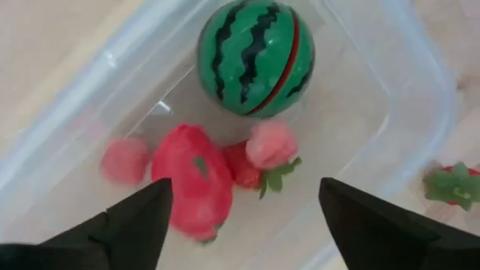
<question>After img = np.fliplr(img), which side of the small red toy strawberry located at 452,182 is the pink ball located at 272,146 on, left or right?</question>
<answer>right</answer>
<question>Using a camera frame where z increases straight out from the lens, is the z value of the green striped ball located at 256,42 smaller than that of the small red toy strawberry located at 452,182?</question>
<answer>yes</answer>
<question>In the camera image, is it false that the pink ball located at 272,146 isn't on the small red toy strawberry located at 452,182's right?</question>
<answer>no</answer>
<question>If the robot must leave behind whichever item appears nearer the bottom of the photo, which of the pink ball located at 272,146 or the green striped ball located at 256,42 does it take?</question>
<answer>the green striped ball</answer>
